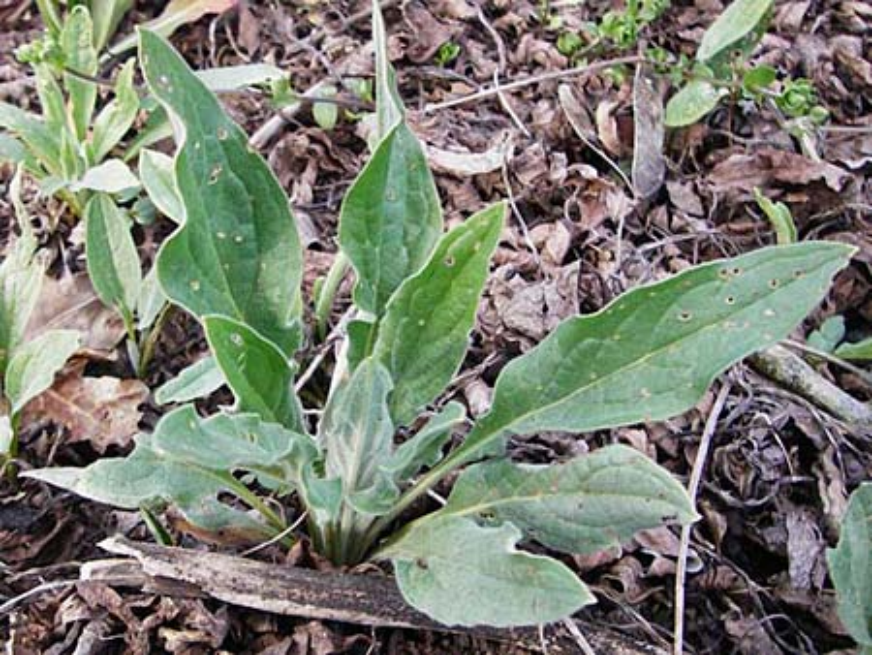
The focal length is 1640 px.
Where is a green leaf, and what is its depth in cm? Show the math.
Pixel: (657, 343)
Edge pixels: (452, 456), (851, 250)
Span in pixels = √((851 - 452)² + (456 - 250)²) = 449 px
True span ≈ 14.3 cm
Distance = focal length · true span / span in pixels = 1640 · 14.3 / 449 = 52.2 cm
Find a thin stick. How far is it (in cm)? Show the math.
Pixel: (533, 80)
Edge pixels: (425, 109), (642, 57)
Span in pixels = √((642 - 425)² + (109 - 57)²) = 223 px
True span ≈ 9.9 cm
Distance = focal length · true span / span in pixels = 1640 · 9.9 / 223 = 72.8 cm
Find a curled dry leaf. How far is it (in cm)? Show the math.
Pixel: (92, 407)
Edge pixels: (28, 404), (140, 413)
Span in pixels = √((140 - 28)² + (413 - 404)²) = 112 px
True span ≈ 4.4 cm
Distance = focal length · true span / span in pixels = 1640 · 4.4 / 112 = 64.4 cm
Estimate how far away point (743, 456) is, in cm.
61.6
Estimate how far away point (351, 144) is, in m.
0.732
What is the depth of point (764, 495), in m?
0.611
